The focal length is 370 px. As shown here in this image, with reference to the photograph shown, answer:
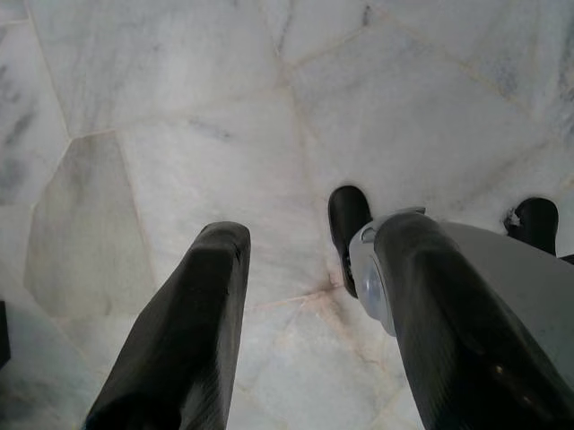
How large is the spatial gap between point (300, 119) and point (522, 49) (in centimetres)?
36.1

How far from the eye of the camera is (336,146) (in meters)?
0.60

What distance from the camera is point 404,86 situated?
1.909 ft

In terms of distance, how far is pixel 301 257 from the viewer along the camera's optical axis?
0.63 m

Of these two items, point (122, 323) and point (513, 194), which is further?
point (122, 323)

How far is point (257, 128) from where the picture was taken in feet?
1.99

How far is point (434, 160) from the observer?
23.41 inches

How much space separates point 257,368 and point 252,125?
1.413ft

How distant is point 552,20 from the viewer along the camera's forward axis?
1.827ft

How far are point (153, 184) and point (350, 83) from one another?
1.226 ft

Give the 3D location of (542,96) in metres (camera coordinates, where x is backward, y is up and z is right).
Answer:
(-0.571, 0.186, 0.399)

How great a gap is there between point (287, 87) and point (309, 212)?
0.21 metres

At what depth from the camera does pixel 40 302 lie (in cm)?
67.4

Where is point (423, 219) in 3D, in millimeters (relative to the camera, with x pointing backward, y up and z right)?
(-99, -2, 37)

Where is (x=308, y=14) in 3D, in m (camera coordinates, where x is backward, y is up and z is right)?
(-0.578, 0.319, 0.029)

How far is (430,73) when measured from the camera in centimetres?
57.7

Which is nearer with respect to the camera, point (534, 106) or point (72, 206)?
point (534, 106)

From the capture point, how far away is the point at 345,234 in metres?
0.59

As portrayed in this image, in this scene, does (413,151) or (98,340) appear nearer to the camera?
(413,151)

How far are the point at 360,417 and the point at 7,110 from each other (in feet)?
2.74

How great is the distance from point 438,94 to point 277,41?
27.2 cm
